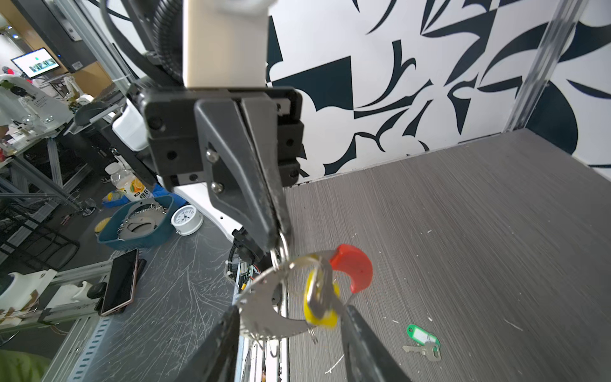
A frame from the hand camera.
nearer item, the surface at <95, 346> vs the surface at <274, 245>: surface at <274, 245>
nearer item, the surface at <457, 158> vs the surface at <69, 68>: surface at <69, 68>
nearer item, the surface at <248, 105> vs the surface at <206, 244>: surface at <248, 105>
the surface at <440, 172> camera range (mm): 580
